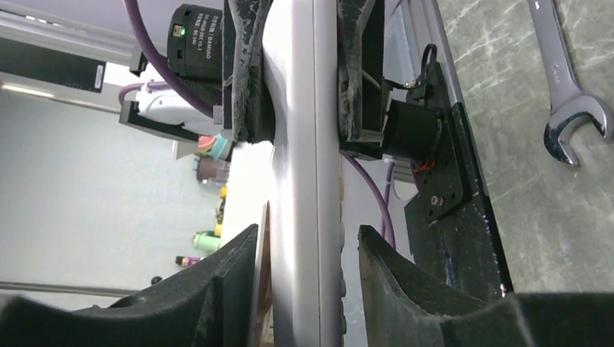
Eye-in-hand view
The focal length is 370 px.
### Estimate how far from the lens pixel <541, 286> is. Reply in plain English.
That's 262 millimeters.

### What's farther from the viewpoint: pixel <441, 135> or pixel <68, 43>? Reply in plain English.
Pixel <68, 43> is farther.

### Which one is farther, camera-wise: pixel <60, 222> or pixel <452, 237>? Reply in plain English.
Pixel <60, 222> lies farther out.

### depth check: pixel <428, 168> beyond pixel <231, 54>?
yes

